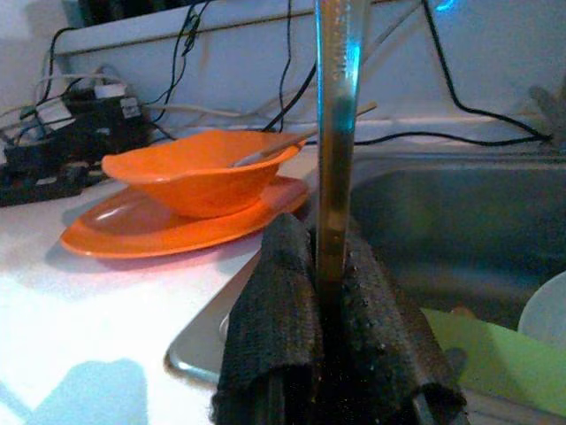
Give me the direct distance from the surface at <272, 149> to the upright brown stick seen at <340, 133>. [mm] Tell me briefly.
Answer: Around 287 mm, point to point.
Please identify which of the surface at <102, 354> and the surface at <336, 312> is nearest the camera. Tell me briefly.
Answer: The surface at <336, 312> is nearer.
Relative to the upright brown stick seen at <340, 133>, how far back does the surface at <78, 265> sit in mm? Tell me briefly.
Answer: Just about 212 mm.
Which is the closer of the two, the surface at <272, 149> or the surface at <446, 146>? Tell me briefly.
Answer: It looks like the surface at <272, 149> is nearer.
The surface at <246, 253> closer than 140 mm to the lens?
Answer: No
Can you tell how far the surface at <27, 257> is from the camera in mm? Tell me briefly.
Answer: Its depth is about 300 mm.
